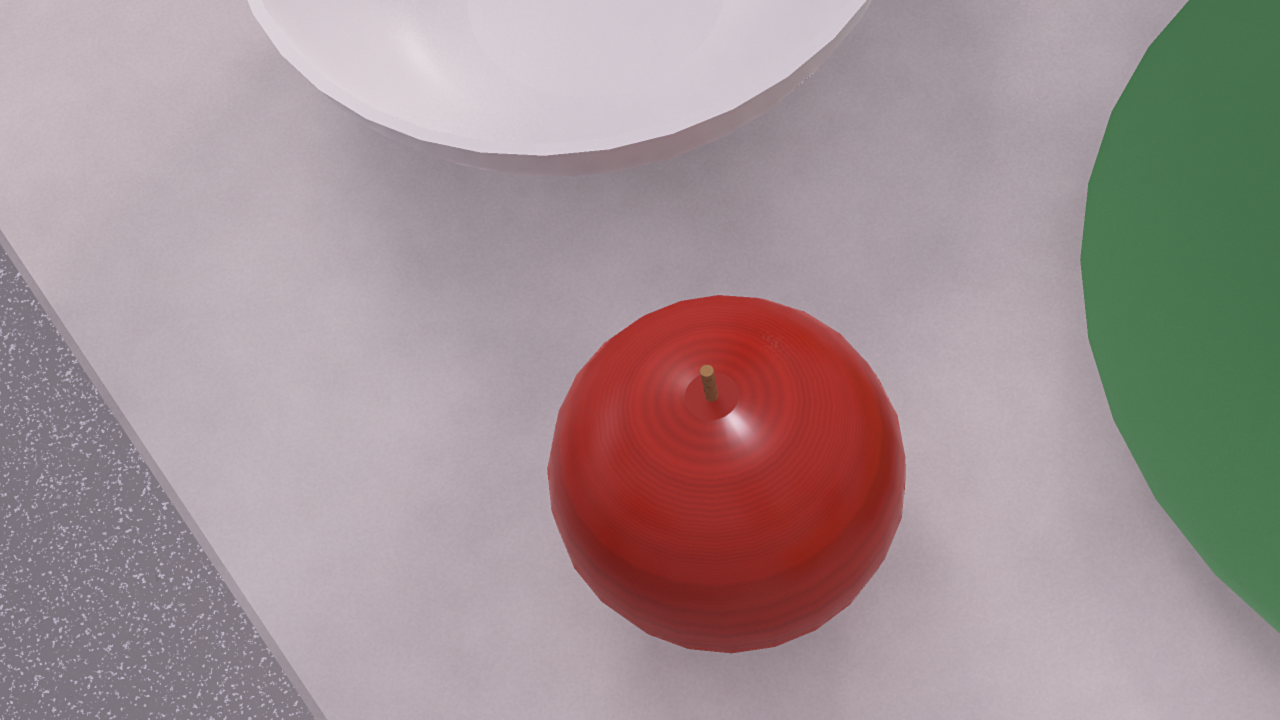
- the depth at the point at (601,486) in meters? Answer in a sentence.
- The point at (601,486) appears at a camera distance of 0.44 m.
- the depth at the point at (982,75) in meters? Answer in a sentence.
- The point at (982,75) appears at a camera distance of 0.55 m.
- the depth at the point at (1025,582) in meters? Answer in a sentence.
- The point at (1025,582) appears at a camera distance of 0.49 m.
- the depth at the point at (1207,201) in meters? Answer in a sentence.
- The point at (1207,201) appears at a camera distance of 0.51 m.
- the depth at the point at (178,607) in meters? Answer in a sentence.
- The point at (178,607) appears at a camera distance of 1.20 m.
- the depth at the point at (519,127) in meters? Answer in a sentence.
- The point at (519,127) appears at a camera distance of 0.55 m.
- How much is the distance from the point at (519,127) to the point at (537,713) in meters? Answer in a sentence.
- A straight line from the point at (519,127) to the point at (537,713) would be 0.14 m long.
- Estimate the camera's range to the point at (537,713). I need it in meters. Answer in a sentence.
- The camera sees the point at (537,713) at a depth of 0.48 m.
